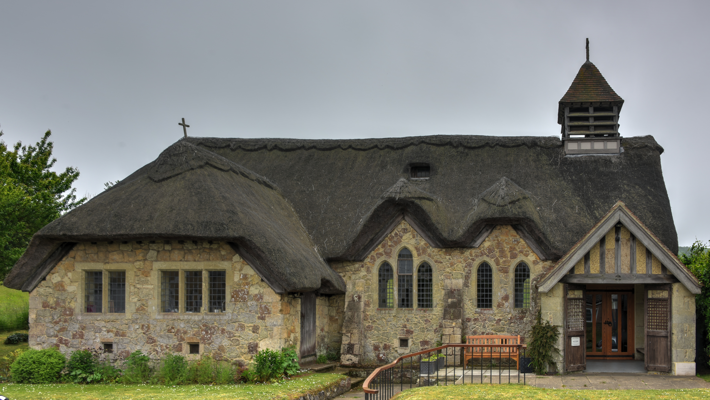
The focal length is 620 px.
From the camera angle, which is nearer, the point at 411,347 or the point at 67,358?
the point at 67,358

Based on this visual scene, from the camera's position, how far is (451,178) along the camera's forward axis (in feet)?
65.9

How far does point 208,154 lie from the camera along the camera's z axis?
55.1 feet

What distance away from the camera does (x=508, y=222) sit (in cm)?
1759

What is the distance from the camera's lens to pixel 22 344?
2177 cm

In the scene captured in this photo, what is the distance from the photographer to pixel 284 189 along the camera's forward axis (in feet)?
69.2

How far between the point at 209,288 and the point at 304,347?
3.35 metres

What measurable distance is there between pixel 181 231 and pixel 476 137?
11.5 meters

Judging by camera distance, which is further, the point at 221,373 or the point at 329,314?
the point at 329,314

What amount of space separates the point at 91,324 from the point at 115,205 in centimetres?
300

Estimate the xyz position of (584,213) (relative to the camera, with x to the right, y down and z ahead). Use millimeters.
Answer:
(6826, 405, 18312)

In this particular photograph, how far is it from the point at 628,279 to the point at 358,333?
7.49 meters

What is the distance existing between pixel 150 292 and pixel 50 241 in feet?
9.03

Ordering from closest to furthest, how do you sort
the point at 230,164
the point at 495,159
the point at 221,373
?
the point at 221,373, the point at 230,164, the point at 495,159

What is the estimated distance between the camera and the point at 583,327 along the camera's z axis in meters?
16.2

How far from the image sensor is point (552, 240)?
17.3 metres

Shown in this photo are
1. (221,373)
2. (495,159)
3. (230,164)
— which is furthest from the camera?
(495,159)

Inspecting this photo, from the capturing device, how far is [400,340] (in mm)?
18188

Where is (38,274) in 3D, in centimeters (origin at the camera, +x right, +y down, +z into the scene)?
(-795, 186, 1548)

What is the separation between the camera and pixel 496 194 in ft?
58.0

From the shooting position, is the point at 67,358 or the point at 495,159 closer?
the point at 67,358

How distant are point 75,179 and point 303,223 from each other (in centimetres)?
2183

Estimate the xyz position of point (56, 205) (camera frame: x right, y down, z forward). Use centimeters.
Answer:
(-1494, 29, 3084)
